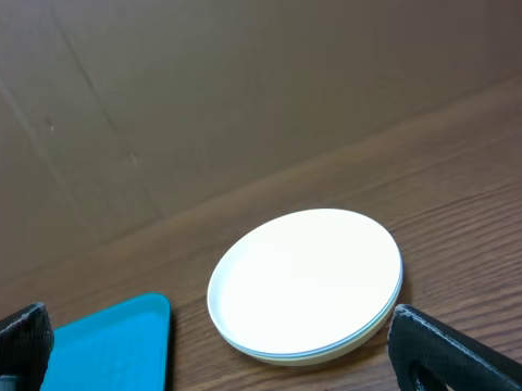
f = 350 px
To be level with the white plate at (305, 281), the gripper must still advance 209 mm.
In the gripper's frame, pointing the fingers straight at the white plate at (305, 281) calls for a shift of 84 mm right and 152 mm down.
